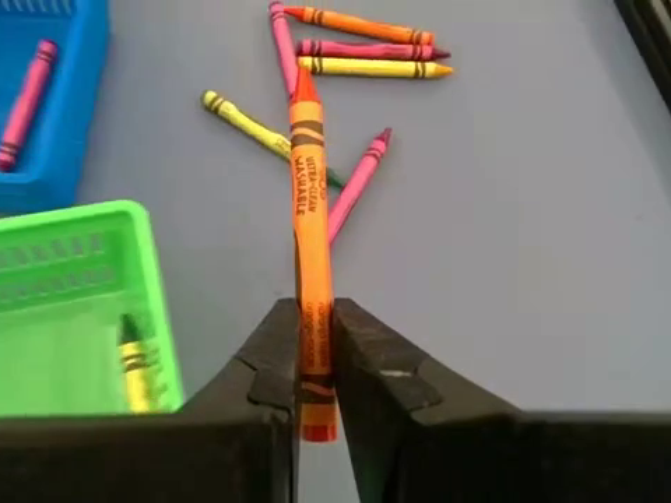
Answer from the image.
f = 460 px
[request] Suppose a detector swapped the horizontal pixel positions of the pink crayon @ (x=25, y=106) and the yellow crayon @ (x=320, y=64), with x growing rightward. Would the x-value it gives the pink crayon @ (x=25, y=106) be too small or too large?
[reply] too large
[request] Listing the pink crayon @ (x=25, y=106) and the yellow crayon @ (x=320, y=64) by position from left to right, someone accidentally reversed the order. Which ended up last, the pink crayon @ (x=25, y=106) or the yellow crayon @ (x=320, y=64)?
[reply] the pink crayon
